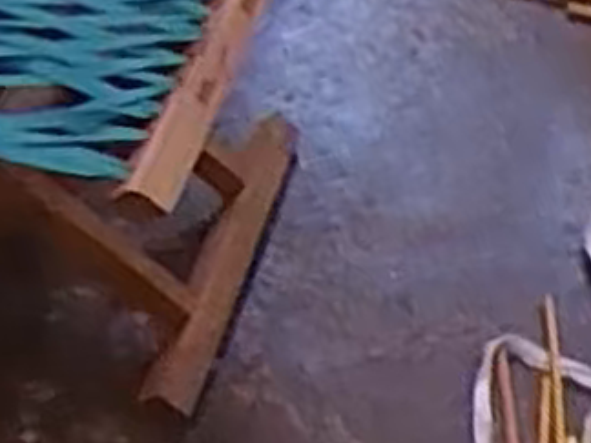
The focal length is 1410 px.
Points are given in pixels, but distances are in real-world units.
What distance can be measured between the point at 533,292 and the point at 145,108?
1.121ft

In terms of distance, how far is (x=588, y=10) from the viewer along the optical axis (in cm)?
125.0

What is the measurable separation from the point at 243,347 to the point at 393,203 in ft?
0.601

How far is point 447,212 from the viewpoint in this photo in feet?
3.648

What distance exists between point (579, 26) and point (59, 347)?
0.543 meters

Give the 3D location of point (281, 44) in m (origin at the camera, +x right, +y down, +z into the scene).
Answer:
(-0.012, -0.156, 1.233)

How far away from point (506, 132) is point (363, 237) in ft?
0.530

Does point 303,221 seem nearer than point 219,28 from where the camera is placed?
No

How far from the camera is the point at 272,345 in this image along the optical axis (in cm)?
102.4

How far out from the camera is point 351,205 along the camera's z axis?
1.112m

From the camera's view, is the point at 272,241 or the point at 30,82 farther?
the point at 272,241

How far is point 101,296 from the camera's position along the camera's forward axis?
3.323 ft

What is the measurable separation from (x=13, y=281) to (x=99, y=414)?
4.73 inches

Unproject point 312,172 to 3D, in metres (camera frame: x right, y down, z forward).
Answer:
(0.014, -0.040, 1.138)

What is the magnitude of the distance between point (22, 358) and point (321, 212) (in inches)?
10.10

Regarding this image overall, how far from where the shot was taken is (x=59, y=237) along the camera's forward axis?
0.999m

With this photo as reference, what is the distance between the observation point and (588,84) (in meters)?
1.191

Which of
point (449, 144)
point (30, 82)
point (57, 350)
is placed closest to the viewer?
point (30, 82)

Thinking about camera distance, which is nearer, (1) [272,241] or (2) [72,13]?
(2) [72,13]

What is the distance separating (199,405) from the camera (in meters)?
0.984

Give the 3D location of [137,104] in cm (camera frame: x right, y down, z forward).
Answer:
(-10.0, -7.4, 88.9)

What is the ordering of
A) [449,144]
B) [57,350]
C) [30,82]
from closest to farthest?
[30,82], [57,350], [449,144]

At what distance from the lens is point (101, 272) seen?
100.4 centimetres
